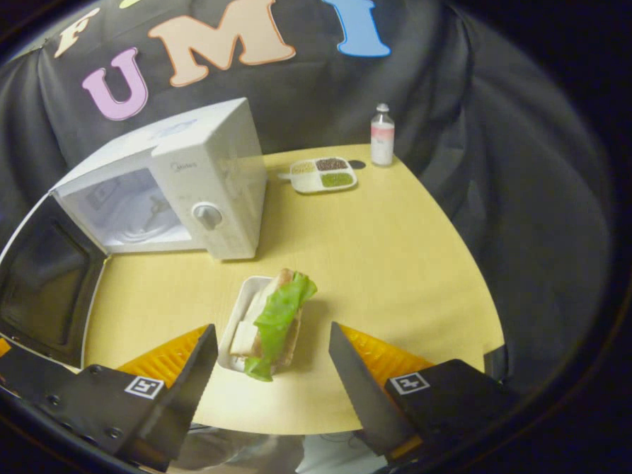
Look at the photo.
If I'm looking through this camera, how far away is the oven at (215, 180)?
(A) 0.25 m (B) 0.77 m (C) 0.53 m (D) 0.37 m
=> (A)
If I'm looking through this camera, how far away is point (192, 185)?
(A) 0.39 m (B) 0.25 m
=> (B)
If I'm looking through this camera, how far away is point (228, 325)?
(A) 0.28 m (B) 0.53 m (C) 0.15 m (D) 1.02 m
=> (A)
If I'm looking through this camera, how far away is point (221, 245)?
(A) 0.35 m (B) 0.75 m
=> (A)
If I'm looking through this camera, how far away is point (326, 358)?
(A) 0.26 m (B) 0.51 m
=> (A)
If I'm looking through this camera, how far away is point (309, 213)?
(A) 1.93 m (B) 0.23 m (C) 0.95 m (D) 0.47 m
=> (D)
How far apart, point to point, are point (221, 245) and the oven at (215, 180)?
(A) 0.24 m (B) 0.14 m (C) 0.08 m (D) 0.05 m
=> (B)
